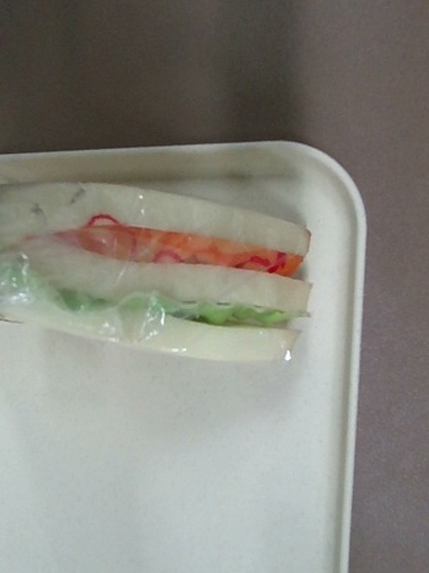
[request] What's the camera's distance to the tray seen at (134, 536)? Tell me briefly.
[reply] 225mm from the camera.
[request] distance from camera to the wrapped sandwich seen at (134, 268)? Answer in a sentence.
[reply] It's roughly 132mm from the lens.
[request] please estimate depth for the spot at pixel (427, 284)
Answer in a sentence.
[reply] I'd say 205mm.
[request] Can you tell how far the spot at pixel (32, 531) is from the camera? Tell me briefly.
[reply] Looks like 234mm.
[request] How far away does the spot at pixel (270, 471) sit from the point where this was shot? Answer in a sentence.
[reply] The depth is 214mm.
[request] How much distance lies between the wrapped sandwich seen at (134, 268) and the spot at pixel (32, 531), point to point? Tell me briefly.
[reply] Best guess: 173mm.
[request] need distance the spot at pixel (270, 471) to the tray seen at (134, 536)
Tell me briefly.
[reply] About 72mm apart.
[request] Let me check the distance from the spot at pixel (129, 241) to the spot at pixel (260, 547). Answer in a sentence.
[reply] The distance is about 157mm.
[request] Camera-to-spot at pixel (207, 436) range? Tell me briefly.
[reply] Estimated at 219mm.
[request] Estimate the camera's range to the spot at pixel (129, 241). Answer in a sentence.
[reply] It's about 132mm away.
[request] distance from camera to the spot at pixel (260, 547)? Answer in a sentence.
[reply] Its depth is about 215mm.
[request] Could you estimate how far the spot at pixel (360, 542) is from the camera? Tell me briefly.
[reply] Maybe 209mm.
